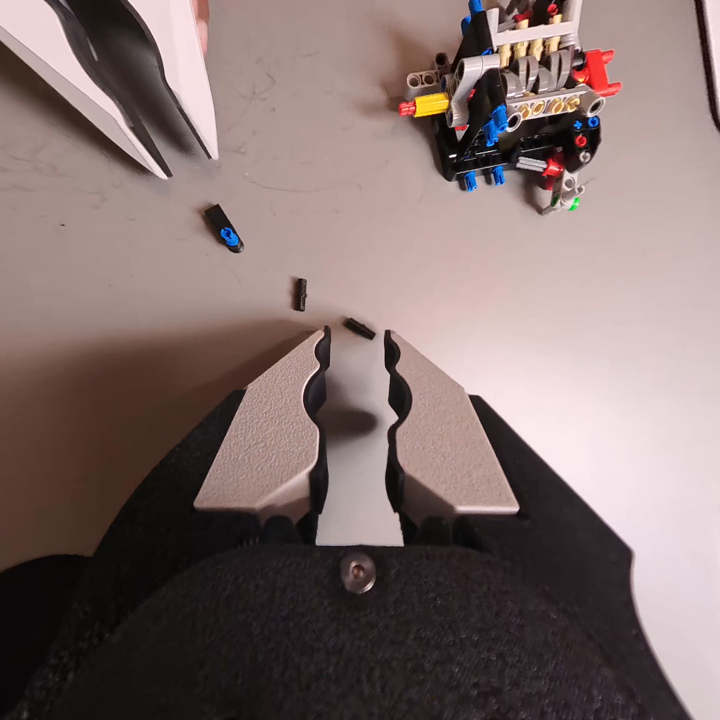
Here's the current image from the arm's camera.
Q1. Is the beige desk seen at [545, 350] or the spot at [249, 513] the nearer one? Answer in a sentence.
A1. The spot at [249, 513] is closer.

Q2. Along the viewing direction, how far away is the small black friction pin seen at [301, 294] (metres)? Tell me briefly.
A2. Approximately 0.153 metres.

Q3. Depth to the spot at [28, 176], please. Answer in metres. Tell me briefly.
A3. 0.141 metres from the camera.

Q4. What's the as-the-crow-flies distance from the small black friction pin seen at [301, 294] to the beige desk seen at [545, 350] (metres)? Tell me briefly.
A4. roughly 0.141 metres

Q5. Estimate how far from the lens the spot at [457, 485] is. Answer in metres. Answer in a sentence.
A5. I'd say 0.067 metres.

Q6. How far away does the spot at [545, 141] sit from the point where this was shot (metres)? Tell me briefly.
A6. Around 0.156 metres.

Q7. Does the spot at [701, 344] appear closer to the camera than the spot at [557, 559] in this picture? Yes or no?
A7. no

Q8. distance camera the spot at [636, 265]
Answer in metres. Tell me briefly.
A8. 0.181 metres.

